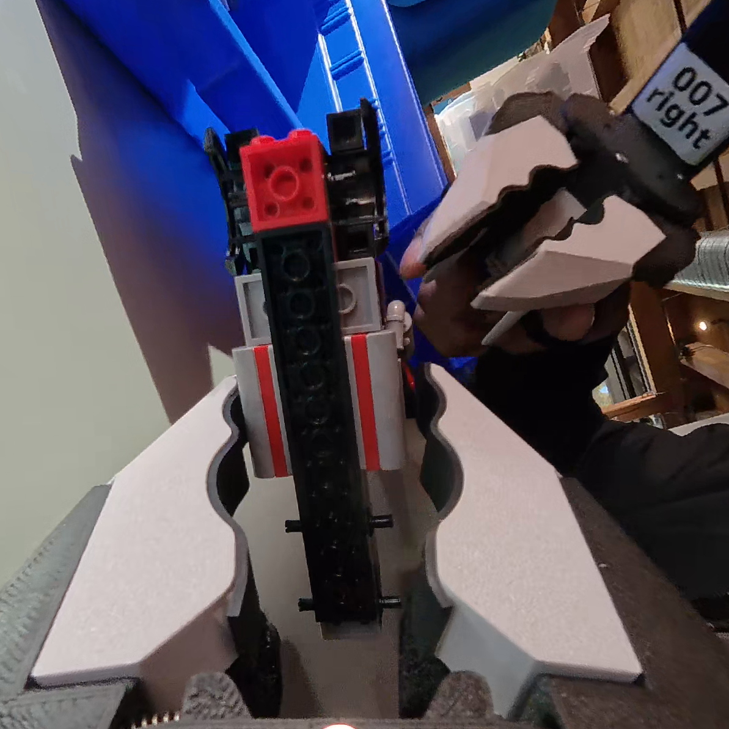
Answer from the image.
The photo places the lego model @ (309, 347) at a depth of 11.0 cm.
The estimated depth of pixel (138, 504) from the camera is 8.2 cm.
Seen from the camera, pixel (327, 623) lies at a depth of 11.8 cm.
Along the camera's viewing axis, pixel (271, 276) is 10.8 cm out.
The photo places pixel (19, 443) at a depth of 10.8 cm.
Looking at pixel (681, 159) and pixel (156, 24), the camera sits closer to pixel (156, 24).
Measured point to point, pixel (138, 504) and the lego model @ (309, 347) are 4.8 cm apart.
